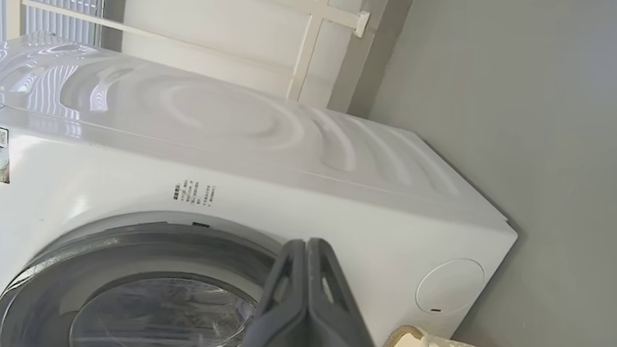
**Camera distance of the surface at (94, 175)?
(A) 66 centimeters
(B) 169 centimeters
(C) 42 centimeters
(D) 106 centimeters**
C

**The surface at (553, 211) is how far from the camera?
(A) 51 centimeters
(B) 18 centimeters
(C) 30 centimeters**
A

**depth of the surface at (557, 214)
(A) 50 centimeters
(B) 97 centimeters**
A

